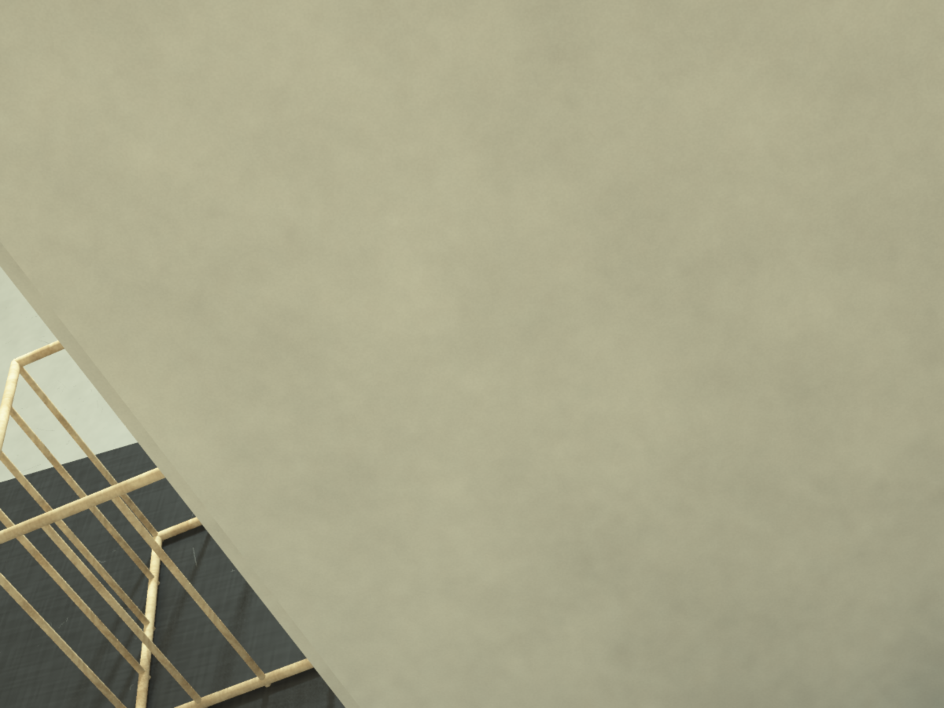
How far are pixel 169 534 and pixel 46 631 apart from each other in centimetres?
21.9

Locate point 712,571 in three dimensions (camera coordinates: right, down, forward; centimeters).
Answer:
(9.3, 8.4, 58.5)

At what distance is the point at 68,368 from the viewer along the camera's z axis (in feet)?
9.03

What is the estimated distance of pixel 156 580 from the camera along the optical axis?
1159 millimetres

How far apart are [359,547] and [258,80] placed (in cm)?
20.4

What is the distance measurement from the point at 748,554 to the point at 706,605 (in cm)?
3.2

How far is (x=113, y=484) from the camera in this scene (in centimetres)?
115.9

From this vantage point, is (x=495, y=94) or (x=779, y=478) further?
(x=779, y=478)

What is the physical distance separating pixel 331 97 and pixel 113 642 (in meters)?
0.70

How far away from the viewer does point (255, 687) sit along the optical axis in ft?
3.39

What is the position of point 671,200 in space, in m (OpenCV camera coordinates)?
(0.063, -0.048, 0.474)

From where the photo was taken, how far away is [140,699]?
106.5 cm

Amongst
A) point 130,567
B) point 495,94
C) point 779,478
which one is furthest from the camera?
point 130,567

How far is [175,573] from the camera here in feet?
3.15

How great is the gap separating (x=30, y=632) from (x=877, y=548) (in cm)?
80.4

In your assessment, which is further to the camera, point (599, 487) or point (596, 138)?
point (599, 487)

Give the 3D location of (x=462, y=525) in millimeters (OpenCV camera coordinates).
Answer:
(-3, 65, 569)

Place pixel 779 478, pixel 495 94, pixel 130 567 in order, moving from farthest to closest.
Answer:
1. pixel 130 567
2. pixel 779 478
3. pixel 495 94

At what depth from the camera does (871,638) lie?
2.000 feet

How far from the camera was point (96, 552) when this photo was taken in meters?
1.23

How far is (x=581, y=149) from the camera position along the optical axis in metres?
0.46

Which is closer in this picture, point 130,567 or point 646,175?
point 646,175

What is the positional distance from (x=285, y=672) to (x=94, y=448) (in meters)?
1.58
